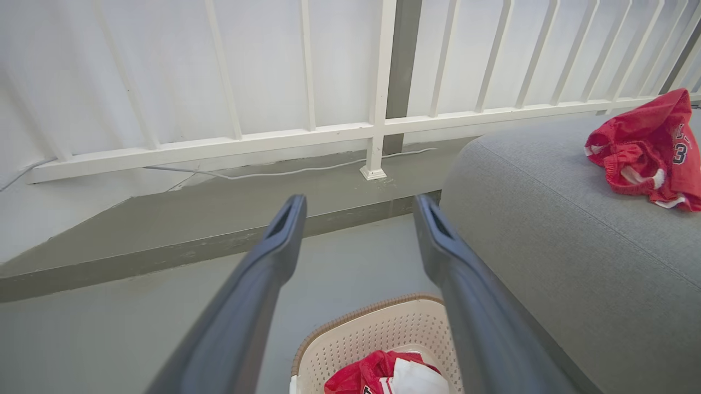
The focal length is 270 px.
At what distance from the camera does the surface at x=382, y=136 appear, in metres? approx. 0.815 metres
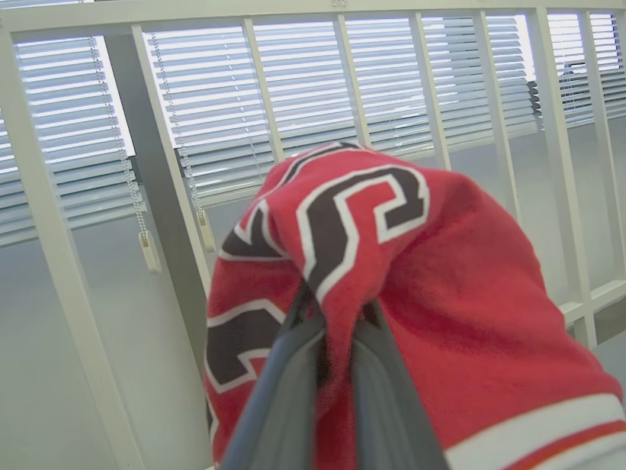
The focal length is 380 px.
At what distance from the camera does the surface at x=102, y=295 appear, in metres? approx. 0.824 metres
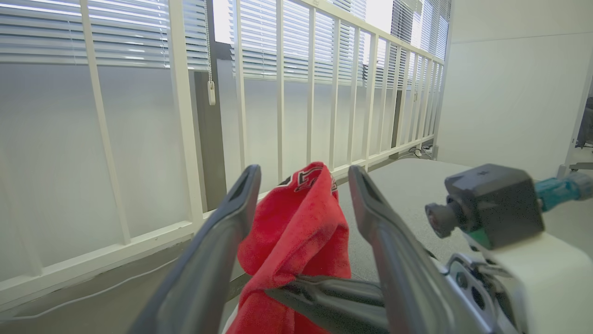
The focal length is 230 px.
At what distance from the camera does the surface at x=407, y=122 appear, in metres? approx. 2.092 metres
